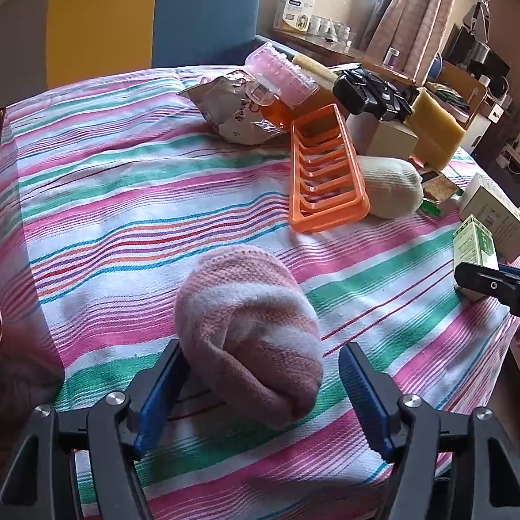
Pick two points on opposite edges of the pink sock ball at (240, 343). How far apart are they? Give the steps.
Physical size ~ 5.0 cm
Edges: (193, 373), (309, 301)
Size in the image = sqrt((309 - 193)**2 + (373 - 301)**2) = 137 px
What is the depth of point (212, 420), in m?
0.10
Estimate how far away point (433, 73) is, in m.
1.23
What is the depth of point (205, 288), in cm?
9.1
